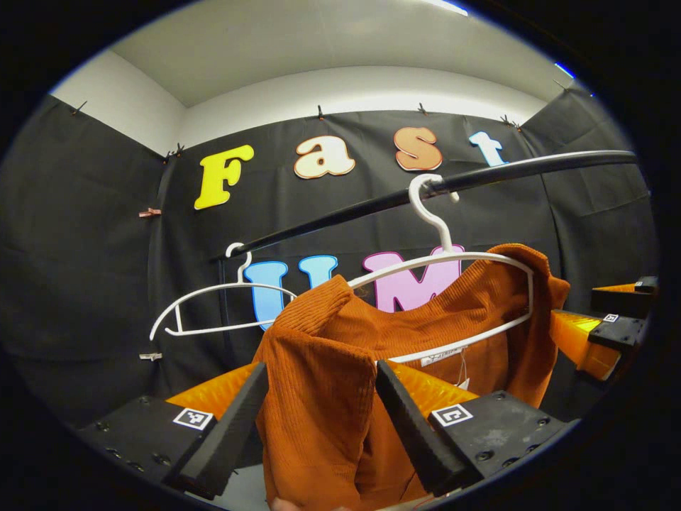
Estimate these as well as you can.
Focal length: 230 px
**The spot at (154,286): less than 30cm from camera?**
Nope.

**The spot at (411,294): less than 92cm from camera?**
Yep.

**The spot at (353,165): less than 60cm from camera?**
Nope.

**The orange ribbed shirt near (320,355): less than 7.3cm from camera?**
Nope.

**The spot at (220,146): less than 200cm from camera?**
Yep.

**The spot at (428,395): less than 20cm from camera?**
Yep.

